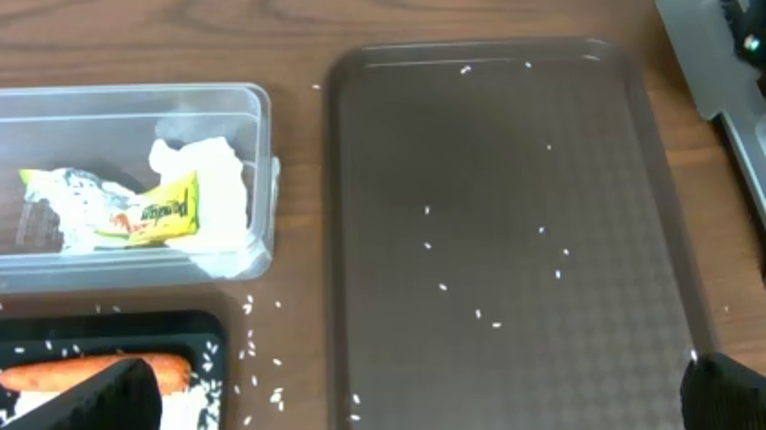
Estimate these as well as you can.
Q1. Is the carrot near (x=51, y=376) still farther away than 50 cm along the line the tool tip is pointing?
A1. no

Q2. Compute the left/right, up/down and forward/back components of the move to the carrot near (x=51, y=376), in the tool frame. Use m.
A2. left 0.265 m, down 0.239 m and forward 0.241 m

